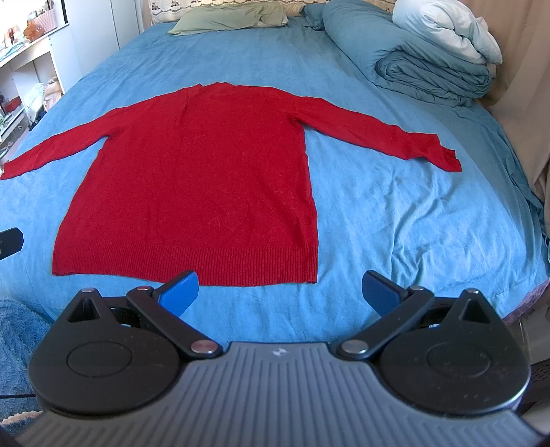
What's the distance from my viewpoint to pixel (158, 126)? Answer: about 537 millimetres
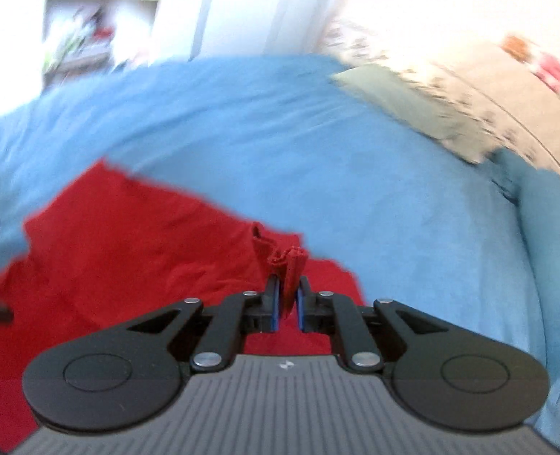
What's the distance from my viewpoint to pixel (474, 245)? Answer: about 494 millimetres
